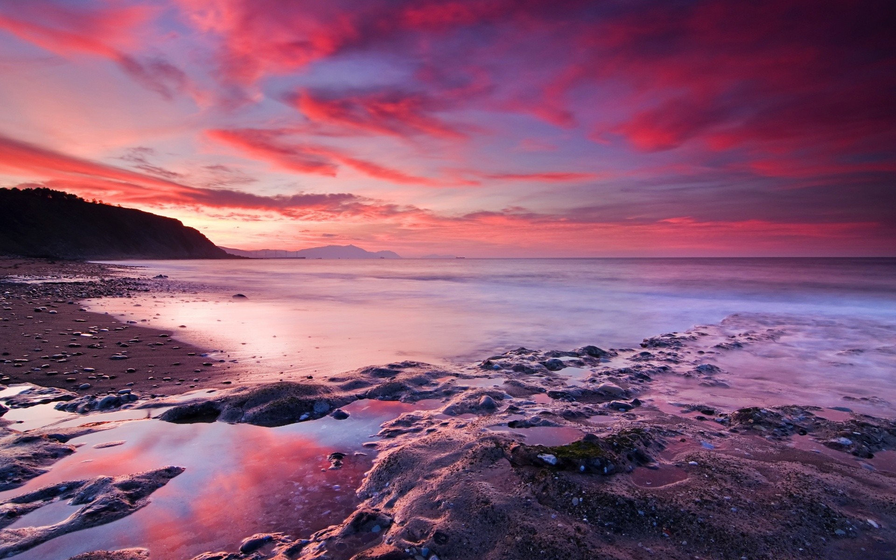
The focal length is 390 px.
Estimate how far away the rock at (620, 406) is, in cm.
495.3
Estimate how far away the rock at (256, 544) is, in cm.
250.2
